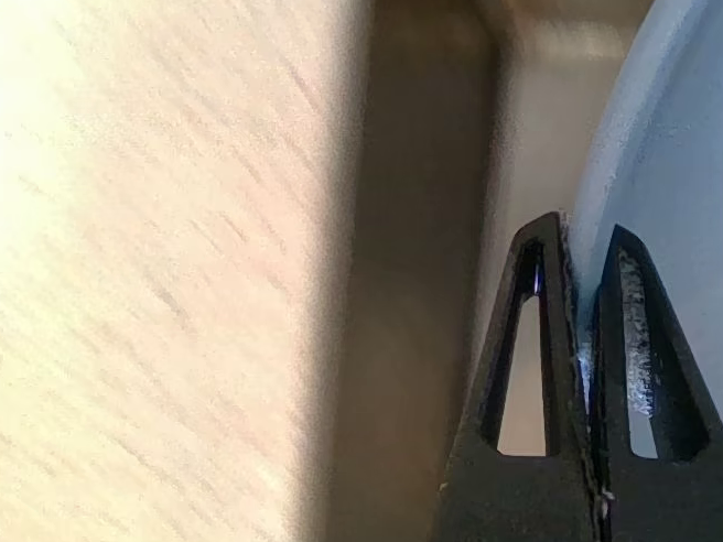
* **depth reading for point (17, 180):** 21.3 cm.
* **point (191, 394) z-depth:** 20.6 cm.
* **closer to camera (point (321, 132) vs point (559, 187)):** Point (321, 132).
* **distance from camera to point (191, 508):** 20.8 cm.
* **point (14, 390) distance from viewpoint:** 22.0 cm.
